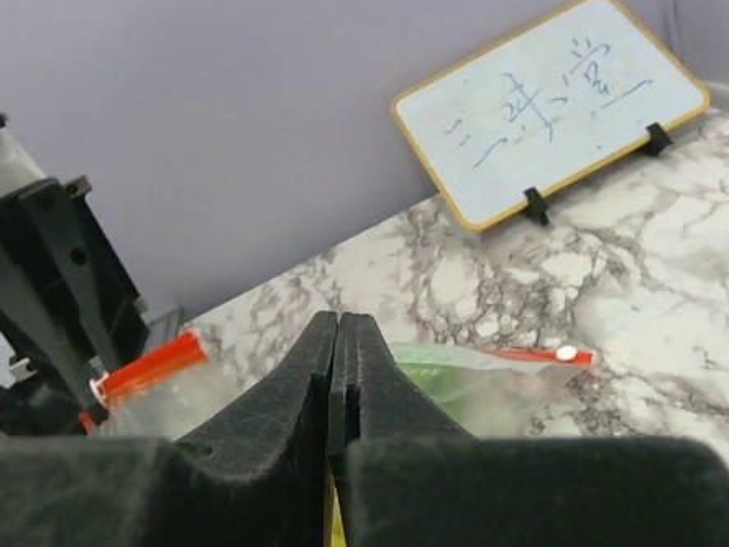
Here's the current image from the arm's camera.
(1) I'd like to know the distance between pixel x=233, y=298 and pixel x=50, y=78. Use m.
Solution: The distance is about 0.363 m.
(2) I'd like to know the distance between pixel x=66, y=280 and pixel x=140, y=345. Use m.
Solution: The distance is about 0.056 m.
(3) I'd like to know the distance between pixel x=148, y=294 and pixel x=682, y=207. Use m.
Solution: The distance is about 0.670 m.
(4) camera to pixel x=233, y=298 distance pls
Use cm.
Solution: That's 91.3 cm.
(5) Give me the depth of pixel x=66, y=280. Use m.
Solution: It's about 0.332 m away.
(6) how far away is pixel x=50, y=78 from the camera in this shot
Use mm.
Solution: It's 736 mm away.
